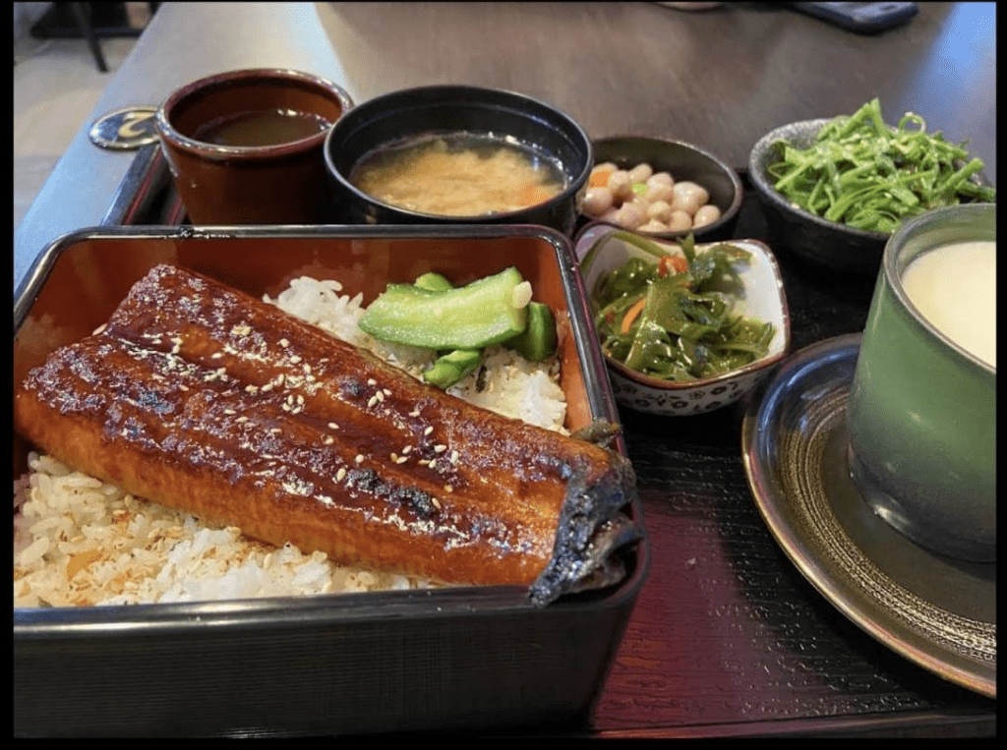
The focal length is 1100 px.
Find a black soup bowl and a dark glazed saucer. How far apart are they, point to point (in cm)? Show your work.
Black soup bowl: pixel (457, 120), depth ≈ 46.8 cm
Dark glazed saucer: pixel (854, 534), depth ≈ 35.4 cm
Offset across the image ≈ 20.7 cm
Depth offset = 46.8 − 35.4 = 11.4 cm
Total distance = √(offset across the image² + depth offset²) = √(20.7² + 11.4²) = 23.6 cm
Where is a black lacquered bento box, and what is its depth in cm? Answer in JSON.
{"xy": [335, 629], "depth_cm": 27.2}
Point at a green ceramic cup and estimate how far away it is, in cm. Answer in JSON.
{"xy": [925, 406], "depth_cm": 32.2}
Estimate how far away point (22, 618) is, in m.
0.270
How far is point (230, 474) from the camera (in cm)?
31.7
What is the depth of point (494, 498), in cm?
31.1
